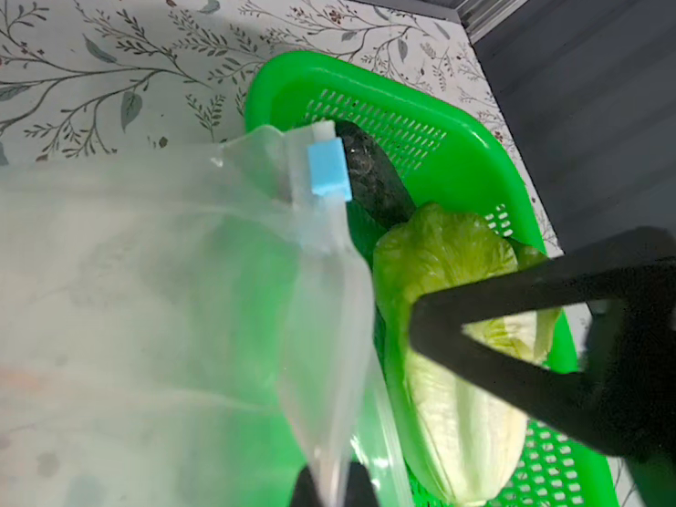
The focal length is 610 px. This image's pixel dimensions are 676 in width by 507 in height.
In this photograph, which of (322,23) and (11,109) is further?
(322,23)

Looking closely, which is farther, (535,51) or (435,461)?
(535,51)

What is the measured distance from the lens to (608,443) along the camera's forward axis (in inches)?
7.80

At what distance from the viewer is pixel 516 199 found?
1.674ft

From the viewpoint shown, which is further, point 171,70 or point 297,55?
point 171,70

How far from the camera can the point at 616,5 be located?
26.85 inches

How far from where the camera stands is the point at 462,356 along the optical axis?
187mm

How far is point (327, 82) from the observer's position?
41.9 centimetres

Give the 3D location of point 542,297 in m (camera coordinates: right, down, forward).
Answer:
(0.057, 0.010, 0.176)

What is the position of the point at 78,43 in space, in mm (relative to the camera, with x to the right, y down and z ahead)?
(-181, -138, 409)

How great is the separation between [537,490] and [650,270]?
0.333 metres

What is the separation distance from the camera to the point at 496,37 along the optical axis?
79.4cm

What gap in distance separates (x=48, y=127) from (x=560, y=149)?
596 mm

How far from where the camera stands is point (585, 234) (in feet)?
2.459

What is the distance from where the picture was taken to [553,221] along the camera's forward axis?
77.7 centimetres

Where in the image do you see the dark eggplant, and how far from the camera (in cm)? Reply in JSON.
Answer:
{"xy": [368, 178], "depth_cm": 45.6}

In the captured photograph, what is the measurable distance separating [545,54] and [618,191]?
18.2 cm

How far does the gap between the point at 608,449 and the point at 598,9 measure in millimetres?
636
